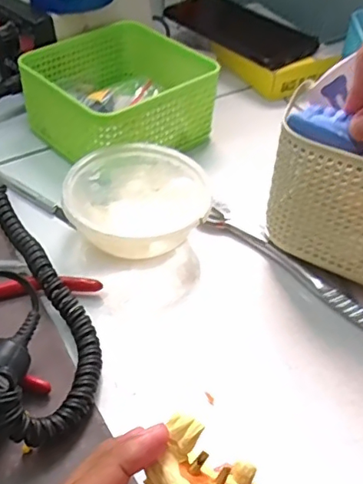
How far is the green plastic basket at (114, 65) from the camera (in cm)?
47.4
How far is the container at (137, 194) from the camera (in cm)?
39.5
